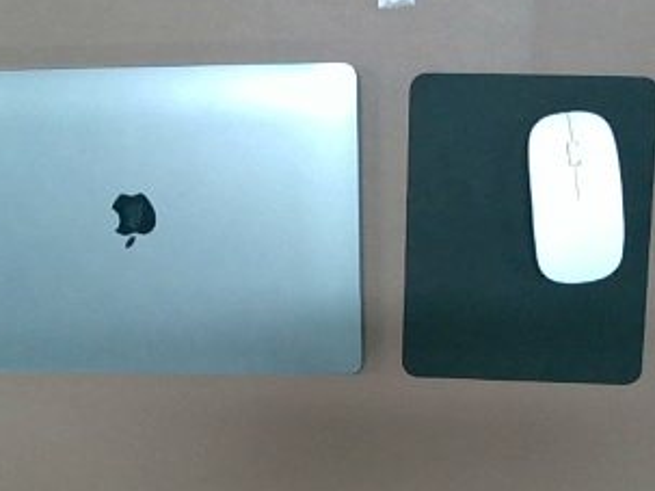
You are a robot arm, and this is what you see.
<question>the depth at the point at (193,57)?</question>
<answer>0.567 m</answer>
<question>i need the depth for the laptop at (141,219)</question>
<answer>0.578 m</answer>
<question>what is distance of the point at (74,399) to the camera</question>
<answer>0.613 m</answer>
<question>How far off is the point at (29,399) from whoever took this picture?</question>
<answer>0.617 m</answer>
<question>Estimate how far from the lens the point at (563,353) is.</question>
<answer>0.570 m</answer>
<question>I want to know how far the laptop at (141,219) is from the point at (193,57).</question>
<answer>0.116 m</answer>
